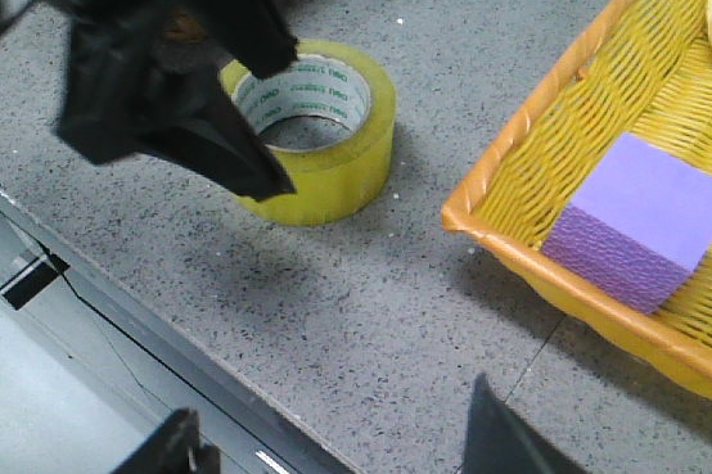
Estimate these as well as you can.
If the yellow tape roll were picked up and set down at the purple sponge block near (635,230), it would have traveled across the image to the right.
In the image, the yellow tape roll is, relative to the yellow basket near (641,73), on the left.
Toward the yellow basket near (641,73), the purple sponge block near (635,230) must move in the image in this vertical direction: up.
Considering only the image's vertical axis, the way the yellow tape roll lies from the purple sponge block near (635,230) is up.
